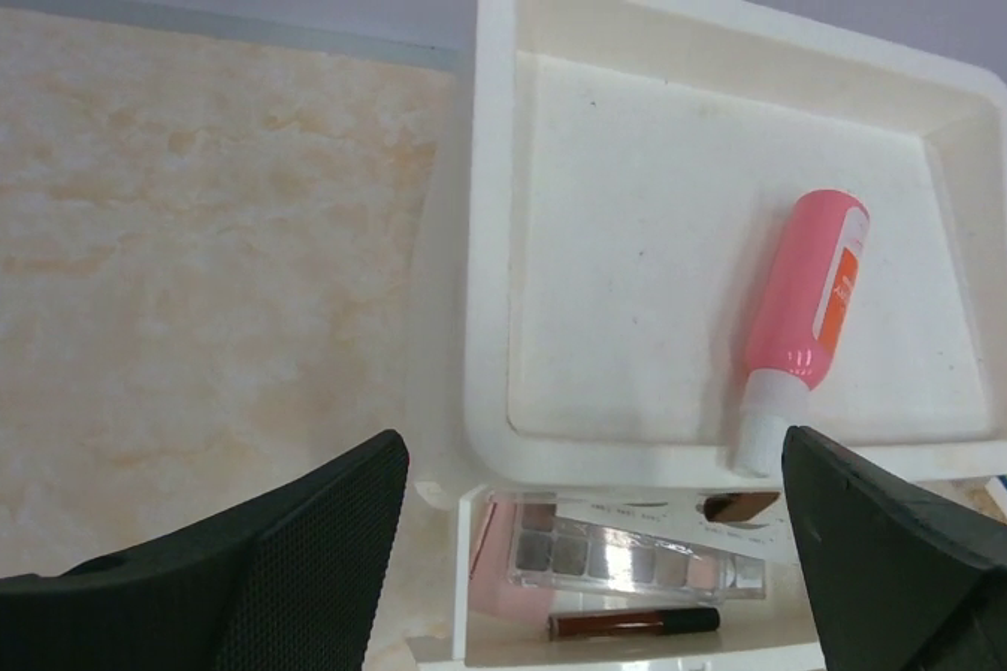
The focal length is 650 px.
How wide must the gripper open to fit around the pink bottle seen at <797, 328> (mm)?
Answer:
around 31 mm
